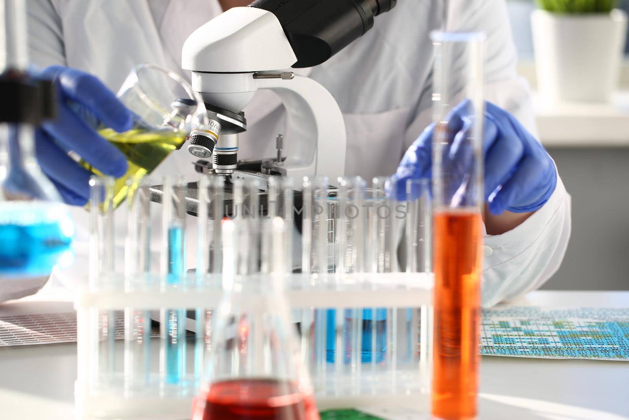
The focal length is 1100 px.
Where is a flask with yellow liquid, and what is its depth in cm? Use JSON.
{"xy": [153, 122], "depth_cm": 86.0}
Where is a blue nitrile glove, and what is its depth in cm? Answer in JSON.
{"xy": [502, 159], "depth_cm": 87.0}
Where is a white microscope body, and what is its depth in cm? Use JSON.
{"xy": [251, 70], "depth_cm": 93.8}
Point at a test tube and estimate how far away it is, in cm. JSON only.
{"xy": [136, 284], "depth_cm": 78.9}
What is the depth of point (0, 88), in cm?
63.9
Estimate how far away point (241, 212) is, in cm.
84.2
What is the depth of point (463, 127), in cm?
71.4
